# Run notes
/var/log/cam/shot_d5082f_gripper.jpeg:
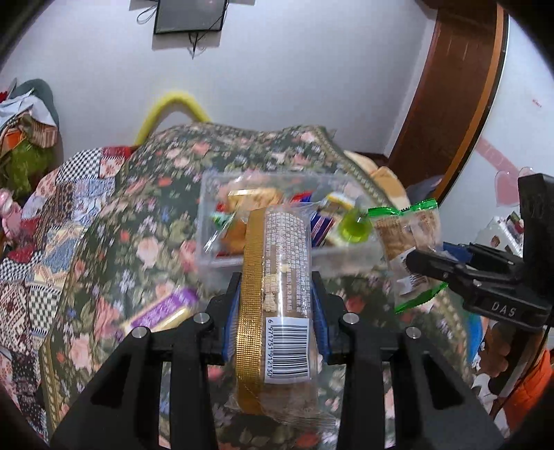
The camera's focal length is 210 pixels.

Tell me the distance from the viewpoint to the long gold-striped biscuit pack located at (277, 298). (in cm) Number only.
9.1
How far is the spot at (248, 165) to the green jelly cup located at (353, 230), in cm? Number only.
25.5
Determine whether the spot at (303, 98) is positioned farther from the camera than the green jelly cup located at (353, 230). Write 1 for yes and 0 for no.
1
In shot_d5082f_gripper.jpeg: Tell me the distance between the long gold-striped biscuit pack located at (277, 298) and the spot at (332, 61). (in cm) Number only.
167.0
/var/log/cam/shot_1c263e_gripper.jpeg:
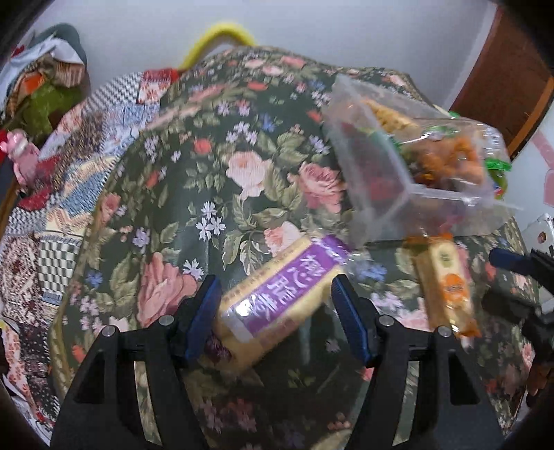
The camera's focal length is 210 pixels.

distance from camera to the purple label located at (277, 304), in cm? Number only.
11.7
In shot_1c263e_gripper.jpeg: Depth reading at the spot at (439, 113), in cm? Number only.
18.6
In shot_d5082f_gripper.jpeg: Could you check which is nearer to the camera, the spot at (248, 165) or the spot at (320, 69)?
spot at (248, 165)
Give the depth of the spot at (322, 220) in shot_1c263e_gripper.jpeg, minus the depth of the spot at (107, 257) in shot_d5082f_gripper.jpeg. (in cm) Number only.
-5.2
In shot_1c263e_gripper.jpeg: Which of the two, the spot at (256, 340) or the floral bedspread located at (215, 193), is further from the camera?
floral bedspread located at (215, 193)
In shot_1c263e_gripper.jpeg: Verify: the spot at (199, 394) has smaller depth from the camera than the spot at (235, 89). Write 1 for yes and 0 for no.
1
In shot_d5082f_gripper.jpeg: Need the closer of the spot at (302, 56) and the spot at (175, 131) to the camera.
spot at (175, 131)
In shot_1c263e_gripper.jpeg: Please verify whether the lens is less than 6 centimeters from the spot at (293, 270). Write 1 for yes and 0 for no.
0
